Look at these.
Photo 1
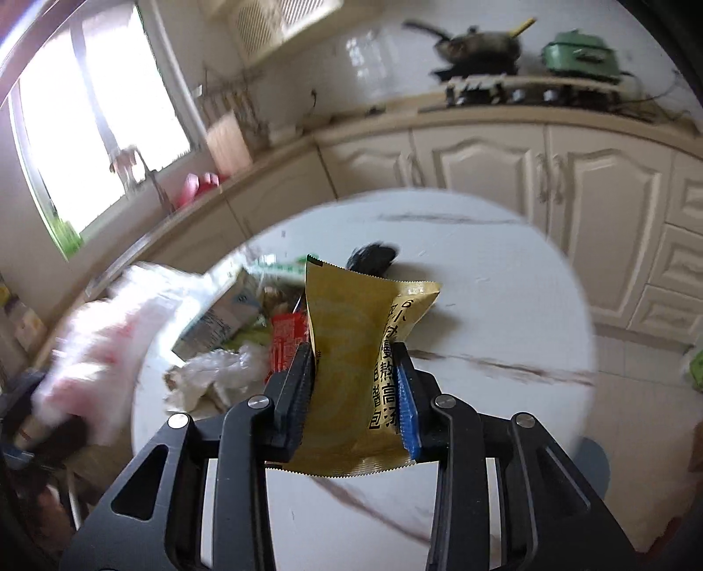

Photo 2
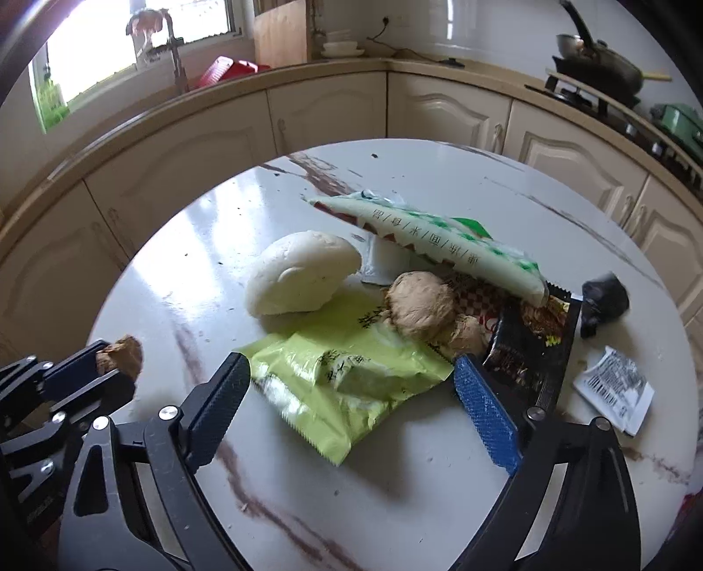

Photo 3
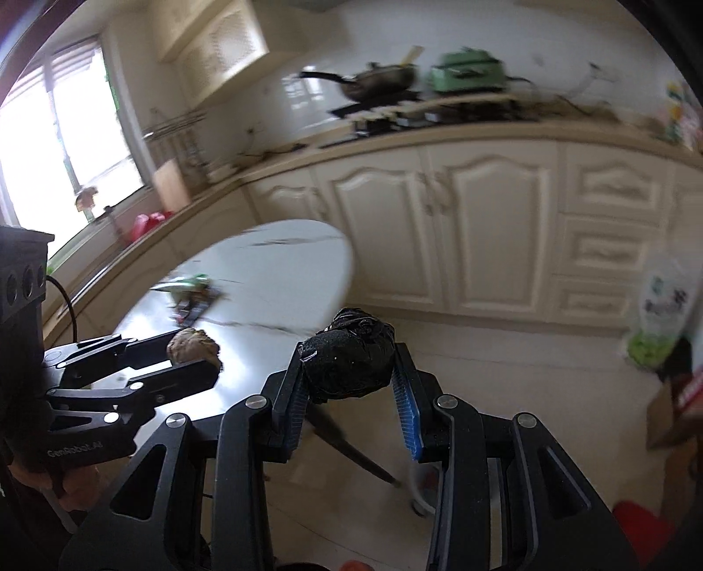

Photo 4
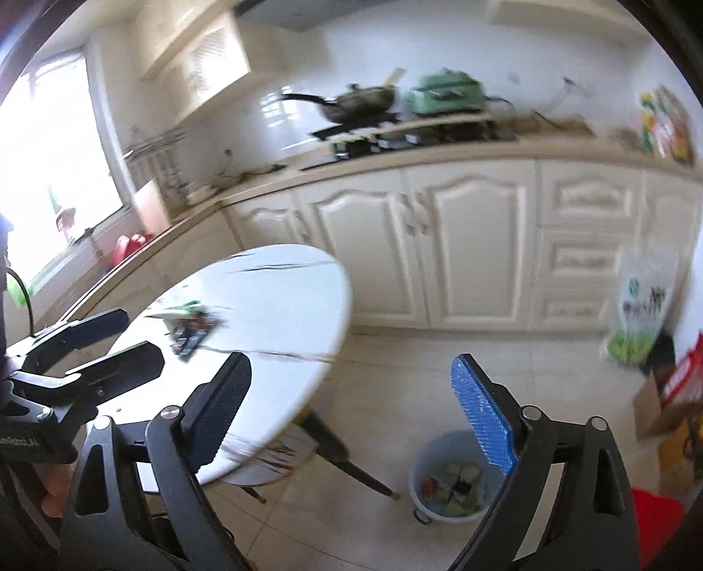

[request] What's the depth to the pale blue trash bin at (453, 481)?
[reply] 55.4 centimetres
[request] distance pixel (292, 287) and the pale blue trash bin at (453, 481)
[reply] 66.1 centimetres
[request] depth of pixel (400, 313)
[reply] 100.0 centimetres
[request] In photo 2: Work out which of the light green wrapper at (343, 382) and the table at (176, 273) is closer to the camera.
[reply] the light green wrapper
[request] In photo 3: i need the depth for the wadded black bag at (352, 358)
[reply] 9.9 centimetres
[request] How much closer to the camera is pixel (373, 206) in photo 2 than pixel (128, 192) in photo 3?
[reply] 88.3 centimetres
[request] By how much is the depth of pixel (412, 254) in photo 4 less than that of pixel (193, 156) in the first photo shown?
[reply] 15.9 centimetres
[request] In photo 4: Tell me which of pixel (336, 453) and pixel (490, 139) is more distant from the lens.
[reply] pixel (490, 139)
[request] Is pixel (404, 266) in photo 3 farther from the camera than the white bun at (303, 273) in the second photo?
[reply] yes
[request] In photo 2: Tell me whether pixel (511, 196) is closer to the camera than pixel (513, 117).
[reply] yes
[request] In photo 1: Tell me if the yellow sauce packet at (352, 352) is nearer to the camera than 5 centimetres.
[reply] no
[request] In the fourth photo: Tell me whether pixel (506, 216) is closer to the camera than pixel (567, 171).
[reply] no
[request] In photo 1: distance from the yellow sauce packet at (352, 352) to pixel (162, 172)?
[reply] 124.5 centimetres
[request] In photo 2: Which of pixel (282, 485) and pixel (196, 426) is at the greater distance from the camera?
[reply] pixel (282, 485)
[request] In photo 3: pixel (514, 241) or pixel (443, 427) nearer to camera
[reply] pixel (443, 427)
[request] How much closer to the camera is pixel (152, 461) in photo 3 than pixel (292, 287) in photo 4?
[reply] 34.2 centimetres
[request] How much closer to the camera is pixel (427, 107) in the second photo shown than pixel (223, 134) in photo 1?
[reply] 21.3 centimetres
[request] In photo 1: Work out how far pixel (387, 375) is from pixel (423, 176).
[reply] 74.5 centimetres
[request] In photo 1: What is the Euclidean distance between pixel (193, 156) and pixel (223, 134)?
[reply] 29.7 centimetres
